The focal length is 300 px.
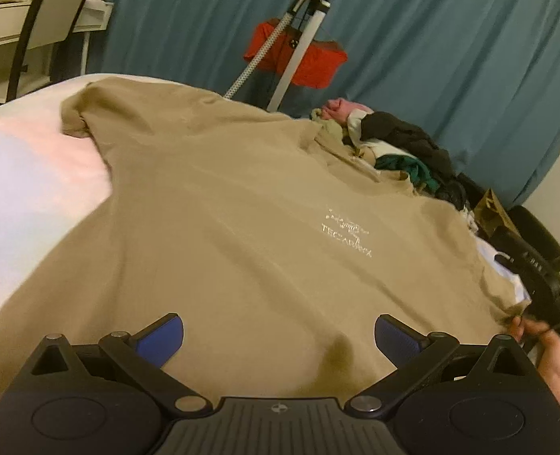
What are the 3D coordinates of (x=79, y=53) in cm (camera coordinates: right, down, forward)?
(-96.7, -86.7, 105.8)

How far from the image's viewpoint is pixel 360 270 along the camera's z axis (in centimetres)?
27.0

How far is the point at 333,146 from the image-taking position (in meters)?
0.481

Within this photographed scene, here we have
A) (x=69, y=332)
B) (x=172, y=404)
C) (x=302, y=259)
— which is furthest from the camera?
(x=302, y=259)

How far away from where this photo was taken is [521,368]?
0.062 meters

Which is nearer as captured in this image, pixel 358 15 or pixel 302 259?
pixel 302 259

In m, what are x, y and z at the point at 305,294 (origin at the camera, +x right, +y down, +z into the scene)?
(0.018, 0.048, 0.212)

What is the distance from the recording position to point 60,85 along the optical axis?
0.317 metres

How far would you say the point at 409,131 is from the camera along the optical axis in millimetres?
1080

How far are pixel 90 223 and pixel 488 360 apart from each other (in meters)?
0.223

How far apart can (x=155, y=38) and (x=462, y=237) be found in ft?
4.792

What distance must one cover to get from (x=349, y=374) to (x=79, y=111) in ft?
1.126

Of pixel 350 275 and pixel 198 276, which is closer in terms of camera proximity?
pixel 198 276

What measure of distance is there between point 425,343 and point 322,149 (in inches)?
16.03

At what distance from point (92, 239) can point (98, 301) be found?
4.8 centimetres

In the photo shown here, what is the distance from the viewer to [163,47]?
1.178 metres

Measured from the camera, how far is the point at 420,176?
3.619ft

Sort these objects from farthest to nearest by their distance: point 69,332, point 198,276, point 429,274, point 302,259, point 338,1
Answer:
point 338,1, point 429,274, point 302,259, point 198,276, point 69,332

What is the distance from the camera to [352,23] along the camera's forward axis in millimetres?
1138

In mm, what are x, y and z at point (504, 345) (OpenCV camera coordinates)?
(74, 37, 74)

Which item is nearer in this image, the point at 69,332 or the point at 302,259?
the point at 69,332

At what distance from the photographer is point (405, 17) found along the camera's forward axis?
1.088 metres

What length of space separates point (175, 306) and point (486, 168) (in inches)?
71.10
